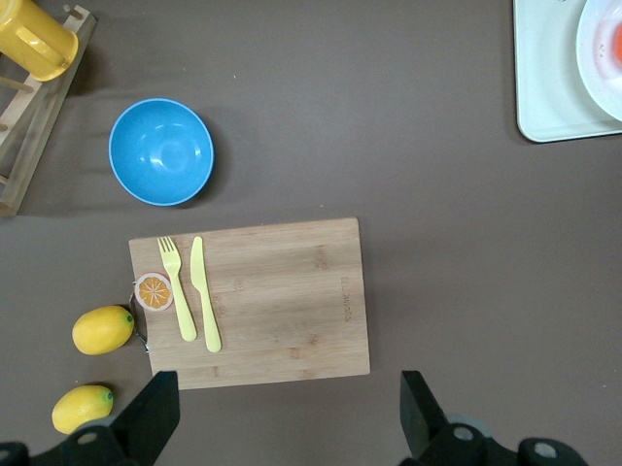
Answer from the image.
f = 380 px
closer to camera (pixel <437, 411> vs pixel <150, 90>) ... pixel <437, 411>
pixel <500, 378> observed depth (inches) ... 22
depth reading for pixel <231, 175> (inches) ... 21
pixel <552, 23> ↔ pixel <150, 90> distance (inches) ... 22
